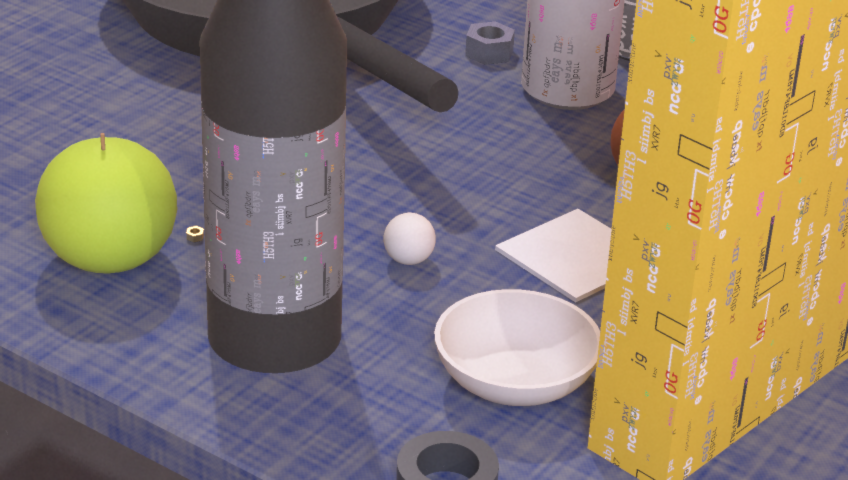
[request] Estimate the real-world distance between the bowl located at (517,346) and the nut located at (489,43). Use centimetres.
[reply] Approximately 34.8 cm
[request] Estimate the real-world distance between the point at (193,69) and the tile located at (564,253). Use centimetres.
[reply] Approximately 33.5 cm
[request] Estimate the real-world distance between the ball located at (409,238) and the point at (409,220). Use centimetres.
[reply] Approximately 1.2 cm
